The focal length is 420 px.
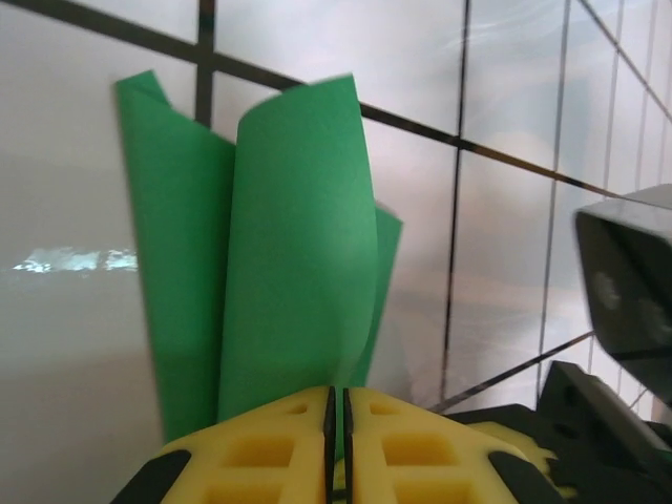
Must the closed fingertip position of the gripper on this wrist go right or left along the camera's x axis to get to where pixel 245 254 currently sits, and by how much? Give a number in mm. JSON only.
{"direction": "left", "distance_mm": 19}

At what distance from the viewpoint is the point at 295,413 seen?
0.255 feet

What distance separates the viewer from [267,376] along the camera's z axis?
0.087m

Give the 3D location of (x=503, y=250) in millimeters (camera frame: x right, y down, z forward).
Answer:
(76, -2, 186)

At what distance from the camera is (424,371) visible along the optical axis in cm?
14.9

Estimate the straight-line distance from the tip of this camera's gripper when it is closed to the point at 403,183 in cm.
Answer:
7.2

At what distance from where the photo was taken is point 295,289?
8.5 centimetres

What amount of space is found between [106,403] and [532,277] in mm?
198

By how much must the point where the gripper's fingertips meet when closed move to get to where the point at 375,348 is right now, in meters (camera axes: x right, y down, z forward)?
(0.011, -0.005, 0.035)

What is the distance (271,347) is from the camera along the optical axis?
0.284 ft

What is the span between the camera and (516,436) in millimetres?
112

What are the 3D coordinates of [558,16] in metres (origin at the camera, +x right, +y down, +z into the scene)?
(0.113, -0.121, 0.208)

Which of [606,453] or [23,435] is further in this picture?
[606,453]

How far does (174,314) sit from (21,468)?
34 millimetres

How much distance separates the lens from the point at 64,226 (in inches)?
2.74

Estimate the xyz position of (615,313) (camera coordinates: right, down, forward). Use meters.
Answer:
(0.071, 0.015, 0.104)

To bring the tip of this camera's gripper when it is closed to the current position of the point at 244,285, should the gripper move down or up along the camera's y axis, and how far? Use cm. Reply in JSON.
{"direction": "up", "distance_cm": 2.8}

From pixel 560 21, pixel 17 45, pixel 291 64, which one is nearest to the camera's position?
pixel 17 45

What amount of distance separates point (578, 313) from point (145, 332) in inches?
10.77

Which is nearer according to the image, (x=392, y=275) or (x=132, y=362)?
(x=132, y=362)

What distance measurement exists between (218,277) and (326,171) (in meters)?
0.033

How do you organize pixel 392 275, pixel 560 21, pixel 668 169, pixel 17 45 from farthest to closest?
1. pixel 668 169
2. pixel 560 21
3. pixel 392 275
4. pixel 17 45

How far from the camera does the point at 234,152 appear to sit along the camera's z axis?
90 mm

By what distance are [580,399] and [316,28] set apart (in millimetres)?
132

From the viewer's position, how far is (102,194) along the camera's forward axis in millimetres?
73

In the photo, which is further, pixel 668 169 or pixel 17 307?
pixel 668 169

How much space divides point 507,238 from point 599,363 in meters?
0.202
